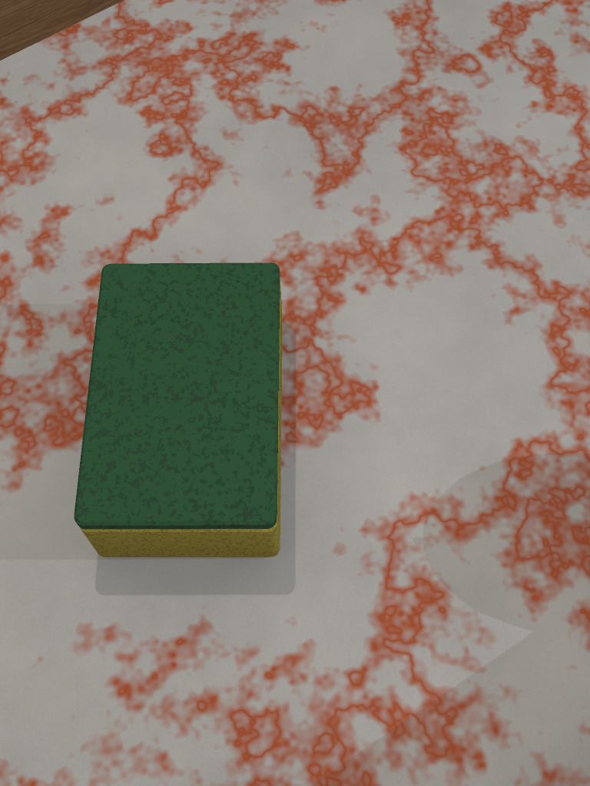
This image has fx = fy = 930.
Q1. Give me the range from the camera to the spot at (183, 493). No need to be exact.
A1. It's roughly 0.31 m from the lens.

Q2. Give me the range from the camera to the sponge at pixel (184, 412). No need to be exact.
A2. It's roughly 0.32 m from the lens.

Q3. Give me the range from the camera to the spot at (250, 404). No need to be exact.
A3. It's roughly 0.32 m from the lens.

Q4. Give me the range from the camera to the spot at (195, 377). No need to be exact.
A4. It's roughly 0.33 m from the lens.

